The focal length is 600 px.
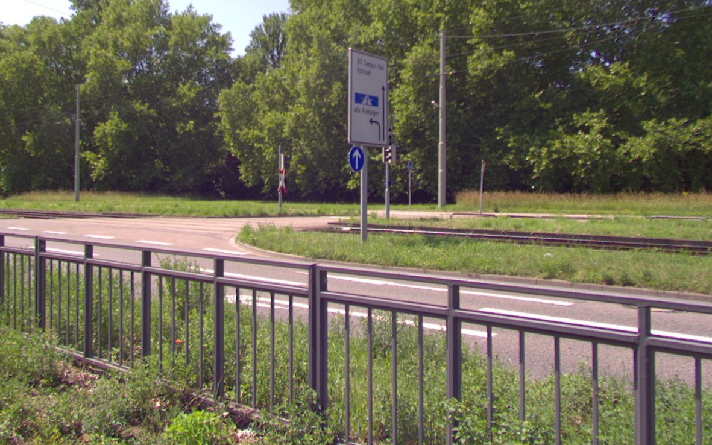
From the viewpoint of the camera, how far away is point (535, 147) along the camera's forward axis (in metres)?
39.9

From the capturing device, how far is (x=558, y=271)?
10751 mm

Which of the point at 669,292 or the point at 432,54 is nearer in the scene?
the point at 669,292

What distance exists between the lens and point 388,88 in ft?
47.2

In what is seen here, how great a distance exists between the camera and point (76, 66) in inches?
2597

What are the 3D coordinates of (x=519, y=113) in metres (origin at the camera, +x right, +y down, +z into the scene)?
(11.21, -7.46, 43.41)

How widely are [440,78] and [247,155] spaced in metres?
18.4

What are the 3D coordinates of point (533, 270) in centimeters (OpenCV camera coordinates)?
(303, 79, 1108)

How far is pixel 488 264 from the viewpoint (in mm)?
11588

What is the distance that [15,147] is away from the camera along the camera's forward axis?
207ft

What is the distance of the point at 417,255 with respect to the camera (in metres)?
12.4

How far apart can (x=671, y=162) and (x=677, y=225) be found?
2309 cm

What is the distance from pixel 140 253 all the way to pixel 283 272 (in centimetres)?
462

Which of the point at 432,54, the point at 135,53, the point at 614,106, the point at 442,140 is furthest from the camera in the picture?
the point at 135,53

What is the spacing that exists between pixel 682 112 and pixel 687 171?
498 centimetres

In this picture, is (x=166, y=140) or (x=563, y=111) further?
(x=166, y=140)

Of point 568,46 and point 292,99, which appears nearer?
point 568,46

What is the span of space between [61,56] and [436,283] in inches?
2617

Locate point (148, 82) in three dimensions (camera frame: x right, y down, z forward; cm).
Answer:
(-2281, -1485, 6296)

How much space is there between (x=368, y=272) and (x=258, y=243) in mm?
4313

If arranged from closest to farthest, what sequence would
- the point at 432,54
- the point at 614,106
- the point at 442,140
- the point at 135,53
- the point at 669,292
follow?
the point at 669,292
the point at 442,140
the point at 614,106
the point at 432,54
the point at 135,53

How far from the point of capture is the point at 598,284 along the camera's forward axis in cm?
1019

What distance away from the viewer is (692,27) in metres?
44.5
